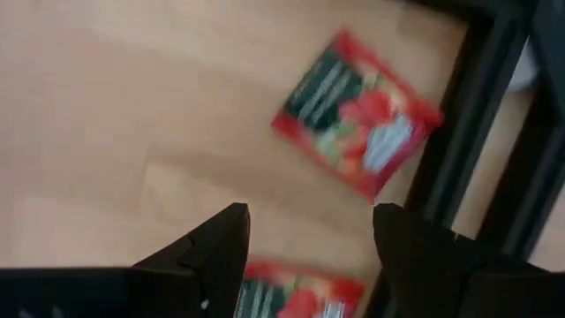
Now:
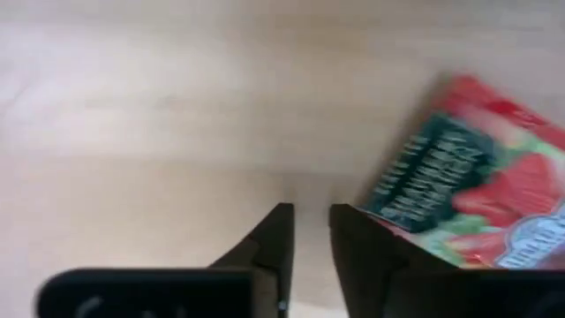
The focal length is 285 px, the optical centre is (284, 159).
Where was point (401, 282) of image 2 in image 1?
on the gripper
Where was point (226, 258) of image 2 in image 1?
on the gripper
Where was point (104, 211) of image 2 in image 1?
[110, 112]
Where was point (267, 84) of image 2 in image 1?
[235, 46]
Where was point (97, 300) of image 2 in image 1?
on the gripper
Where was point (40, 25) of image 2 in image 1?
out of view
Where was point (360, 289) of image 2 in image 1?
on the gripper
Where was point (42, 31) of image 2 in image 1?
out of view
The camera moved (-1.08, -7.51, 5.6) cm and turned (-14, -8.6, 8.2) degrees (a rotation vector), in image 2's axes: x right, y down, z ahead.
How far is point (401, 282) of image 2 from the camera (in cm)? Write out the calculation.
Match in image 1: it moves with the camera, so can't triangulate
Depth by eye ≈ 5.3 cm
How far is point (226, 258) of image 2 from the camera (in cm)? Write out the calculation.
Match in image 1: it moves with the camera, so can't triangulate
Depth by eye ≈ 6.2 cm
